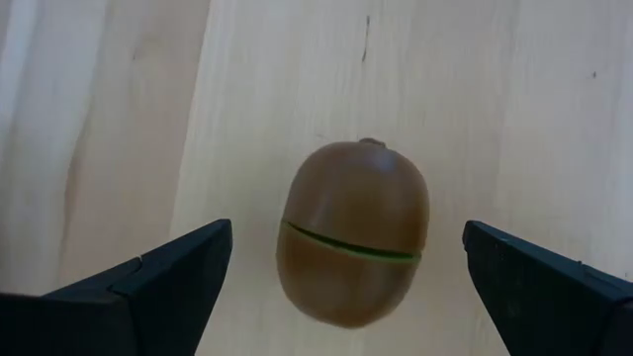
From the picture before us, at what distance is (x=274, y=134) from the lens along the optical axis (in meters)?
0.14

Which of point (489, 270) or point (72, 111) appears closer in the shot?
point (489, 270)

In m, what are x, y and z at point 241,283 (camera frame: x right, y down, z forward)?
(-0.033, 0.044, 0.138)

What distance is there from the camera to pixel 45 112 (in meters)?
0.14

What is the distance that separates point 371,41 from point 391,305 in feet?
0.36

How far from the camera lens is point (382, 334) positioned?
0.440ft

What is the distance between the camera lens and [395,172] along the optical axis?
9.9 centimetres

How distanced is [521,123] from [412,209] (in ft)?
0.26

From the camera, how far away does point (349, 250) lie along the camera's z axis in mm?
95

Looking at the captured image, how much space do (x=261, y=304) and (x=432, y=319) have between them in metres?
0.07

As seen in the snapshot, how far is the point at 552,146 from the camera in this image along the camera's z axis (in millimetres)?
138

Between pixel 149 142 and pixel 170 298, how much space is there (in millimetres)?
93

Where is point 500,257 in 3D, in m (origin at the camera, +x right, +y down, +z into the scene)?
(0.049, 0.021, 0.086)

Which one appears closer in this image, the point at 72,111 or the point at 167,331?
the point at 167,331

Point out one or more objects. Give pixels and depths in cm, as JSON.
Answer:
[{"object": "brown kiwi", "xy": [352, 237], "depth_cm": 9.4}]

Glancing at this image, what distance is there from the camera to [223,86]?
0.14 metres

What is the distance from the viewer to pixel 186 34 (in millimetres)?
145
